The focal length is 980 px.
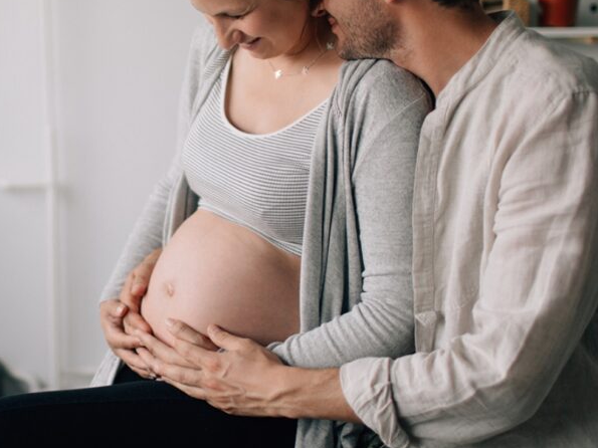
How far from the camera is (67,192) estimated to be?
2.75 meters

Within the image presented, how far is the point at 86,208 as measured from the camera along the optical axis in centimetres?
276

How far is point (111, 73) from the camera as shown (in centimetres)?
269

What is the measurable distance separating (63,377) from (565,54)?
209cm

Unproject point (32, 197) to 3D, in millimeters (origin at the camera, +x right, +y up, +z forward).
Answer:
(-746, 75, 2756)

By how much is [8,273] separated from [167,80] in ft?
2.34

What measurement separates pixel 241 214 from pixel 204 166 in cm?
10

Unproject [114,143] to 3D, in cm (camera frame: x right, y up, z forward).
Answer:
(-52, 23, 273)

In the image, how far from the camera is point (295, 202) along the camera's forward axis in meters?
1.33

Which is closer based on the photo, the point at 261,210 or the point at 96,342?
the point at 261,210

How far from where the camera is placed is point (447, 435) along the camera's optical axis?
111cm

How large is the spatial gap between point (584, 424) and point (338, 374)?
287 millimetres

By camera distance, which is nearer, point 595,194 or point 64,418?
point 595,194

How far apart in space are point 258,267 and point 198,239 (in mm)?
120

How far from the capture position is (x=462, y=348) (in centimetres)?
110

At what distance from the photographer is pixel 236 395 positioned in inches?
48.5

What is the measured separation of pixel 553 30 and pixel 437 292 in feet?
4.93

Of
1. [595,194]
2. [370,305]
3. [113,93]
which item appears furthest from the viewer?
[113,93]

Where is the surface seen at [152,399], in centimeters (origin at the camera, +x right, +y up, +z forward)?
(-19, -23, 129)

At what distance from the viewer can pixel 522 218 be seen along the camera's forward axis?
3.45 ft

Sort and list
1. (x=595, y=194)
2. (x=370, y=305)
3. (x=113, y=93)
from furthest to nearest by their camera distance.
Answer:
(x=113, y=93), (x=370, y=305), (x=595, y=194)

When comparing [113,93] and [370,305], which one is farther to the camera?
[113,93]

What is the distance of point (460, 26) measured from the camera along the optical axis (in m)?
1.19
